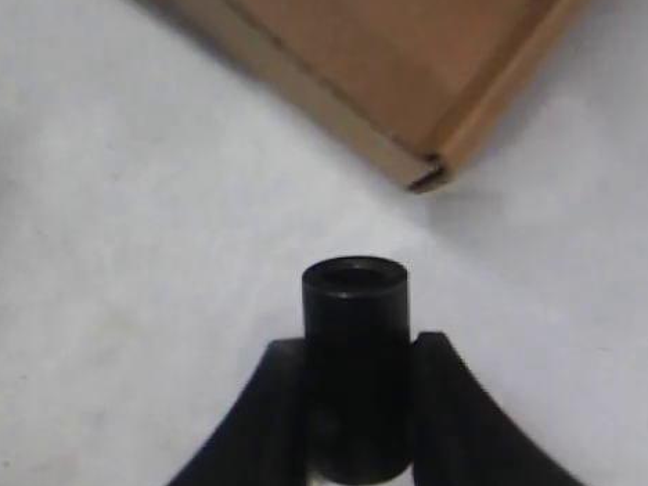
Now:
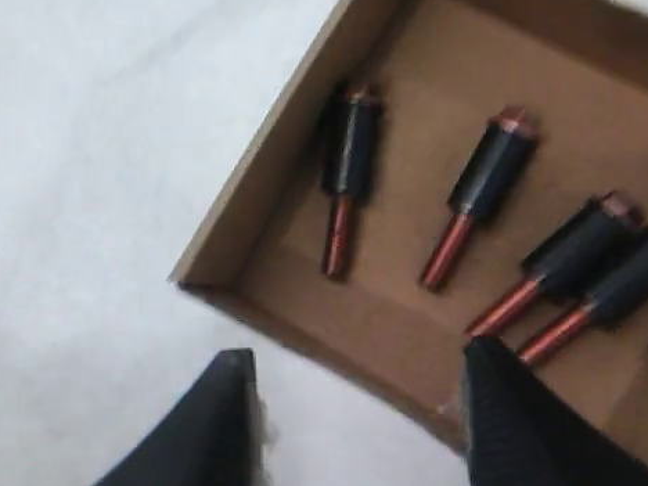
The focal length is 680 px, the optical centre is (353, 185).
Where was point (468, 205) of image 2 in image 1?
out of view
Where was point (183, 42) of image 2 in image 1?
out of view
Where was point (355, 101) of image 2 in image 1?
out of view
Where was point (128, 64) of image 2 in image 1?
out of view
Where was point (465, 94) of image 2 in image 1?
out of view
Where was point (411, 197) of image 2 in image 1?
out of view
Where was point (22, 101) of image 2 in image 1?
out of view
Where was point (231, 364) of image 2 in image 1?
on the gripper
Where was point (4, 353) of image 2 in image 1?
out of view
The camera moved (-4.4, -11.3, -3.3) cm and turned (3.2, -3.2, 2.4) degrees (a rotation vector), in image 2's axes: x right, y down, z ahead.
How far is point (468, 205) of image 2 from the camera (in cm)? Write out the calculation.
Same point in image 1: out of view, so can't triangulate
Estimated depth ≈ 25.7 cm
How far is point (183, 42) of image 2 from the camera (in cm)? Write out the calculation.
Same point in image 1: out of view, so can't triangulate
Estimated depth ≈ 29.0 cm
